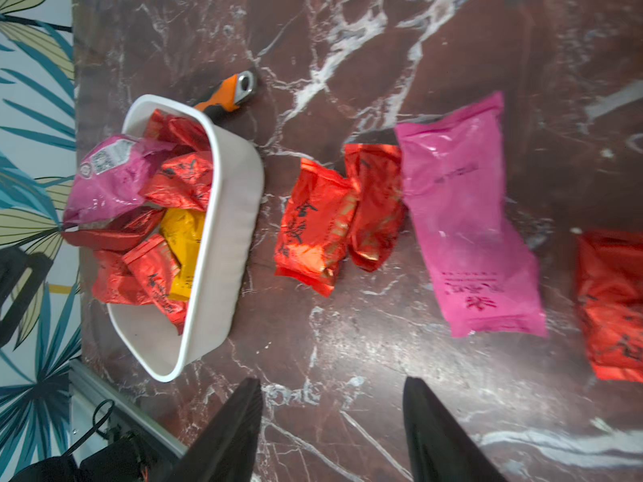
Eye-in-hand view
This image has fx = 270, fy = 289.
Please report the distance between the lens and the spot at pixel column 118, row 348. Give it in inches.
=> 18.6 inches.
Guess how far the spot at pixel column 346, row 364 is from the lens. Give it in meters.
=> 0.232 meters.
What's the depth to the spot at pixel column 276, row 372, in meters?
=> 0.277 meters.
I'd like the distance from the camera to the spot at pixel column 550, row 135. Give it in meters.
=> 0.151 meters.
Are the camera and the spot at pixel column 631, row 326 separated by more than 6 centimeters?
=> Yes.
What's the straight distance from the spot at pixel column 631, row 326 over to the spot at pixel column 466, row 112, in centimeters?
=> 12.0 centimeters.
